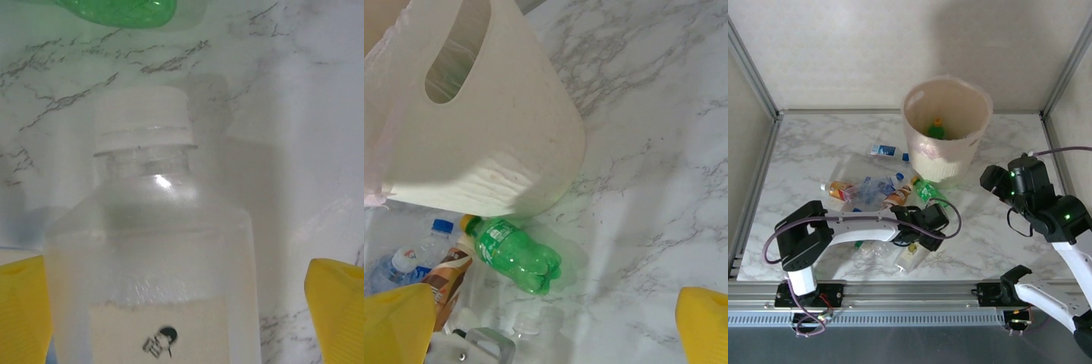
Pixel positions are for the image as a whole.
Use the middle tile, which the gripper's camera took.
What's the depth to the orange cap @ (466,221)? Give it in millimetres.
Roughly 432 mm.

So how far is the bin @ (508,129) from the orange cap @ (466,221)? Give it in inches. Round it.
It's about 8 in.

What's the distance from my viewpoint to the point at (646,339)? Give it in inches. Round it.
Maybe 13 in.

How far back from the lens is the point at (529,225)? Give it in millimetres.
About 434 mm.

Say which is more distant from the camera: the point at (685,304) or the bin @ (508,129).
My answer is the bin @ (508,129).

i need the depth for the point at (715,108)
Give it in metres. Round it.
The camera is 0.36 m from the point at (715,108).

